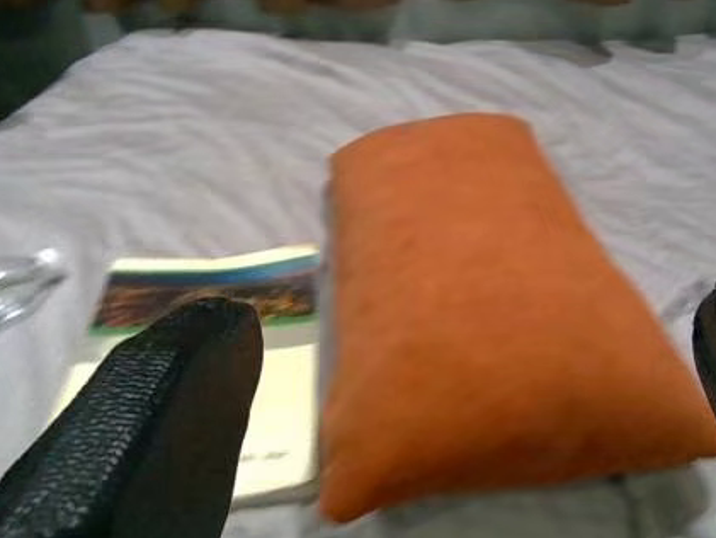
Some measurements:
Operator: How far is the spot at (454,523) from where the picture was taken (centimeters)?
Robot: 42.0 centimeters
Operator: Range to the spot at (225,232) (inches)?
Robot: 28.1 inches
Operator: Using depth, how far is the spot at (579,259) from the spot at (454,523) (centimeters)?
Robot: 18.8 centimeters
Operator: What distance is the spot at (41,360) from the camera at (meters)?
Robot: 0.581 meters
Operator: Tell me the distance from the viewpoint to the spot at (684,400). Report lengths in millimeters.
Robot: 362 millimeters
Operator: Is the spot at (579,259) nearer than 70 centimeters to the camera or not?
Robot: Yep
